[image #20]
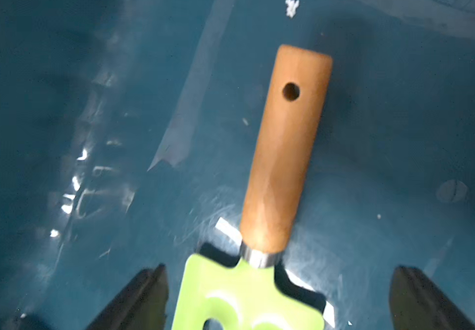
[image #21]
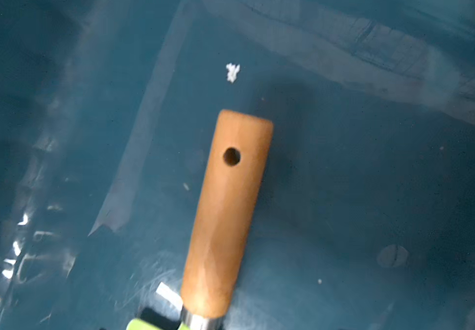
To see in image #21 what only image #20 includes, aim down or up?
down
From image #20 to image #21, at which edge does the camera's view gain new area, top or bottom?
top
